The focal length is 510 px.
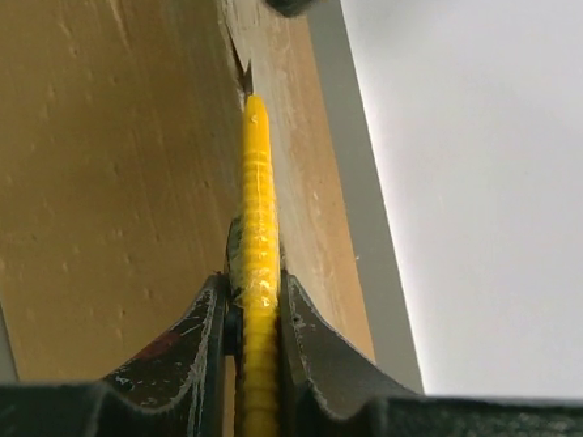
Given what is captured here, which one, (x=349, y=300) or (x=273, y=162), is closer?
(x=273, y=162)

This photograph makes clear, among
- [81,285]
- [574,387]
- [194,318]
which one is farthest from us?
[574,387]

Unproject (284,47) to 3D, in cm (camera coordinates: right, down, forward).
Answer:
(-0.3, -6.7, 20.0)

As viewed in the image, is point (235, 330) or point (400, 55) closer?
point (235, 330)

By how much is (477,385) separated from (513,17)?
1.685 ft

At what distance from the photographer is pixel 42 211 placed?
0.792 feet

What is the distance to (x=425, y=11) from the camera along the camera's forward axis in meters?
0.691

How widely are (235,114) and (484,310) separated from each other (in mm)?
662

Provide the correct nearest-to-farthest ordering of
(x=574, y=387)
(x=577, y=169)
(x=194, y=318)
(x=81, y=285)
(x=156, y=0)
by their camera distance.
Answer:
(x=194, y=318) < (x=156, y=0) < (x=81, y=285) < (x=577, y=169) < (x=574, y=387)

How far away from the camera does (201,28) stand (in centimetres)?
17.3

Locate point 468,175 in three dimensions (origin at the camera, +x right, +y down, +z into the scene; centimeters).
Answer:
(24.2, -5.8, 71.2)

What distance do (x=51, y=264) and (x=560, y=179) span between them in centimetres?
61.9

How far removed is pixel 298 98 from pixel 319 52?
460mm

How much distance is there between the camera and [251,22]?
184 millimetres

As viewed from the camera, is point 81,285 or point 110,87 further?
point 81,285

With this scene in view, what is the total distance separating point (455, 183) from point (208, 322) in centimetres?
66.5

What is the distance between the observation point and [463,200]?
72.3 centimetres

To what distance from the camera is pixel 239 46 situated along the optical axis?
0.176 metres

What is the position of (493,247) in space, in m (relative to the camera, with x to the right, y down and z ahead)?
(0.278, 0.040, 0.717)

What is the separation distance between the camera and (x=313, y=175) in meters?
0.203

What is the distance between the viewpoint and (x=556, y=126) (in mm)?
647

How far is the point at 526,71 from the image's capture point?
0.650 m

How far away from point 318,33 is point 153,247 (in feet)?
1.658
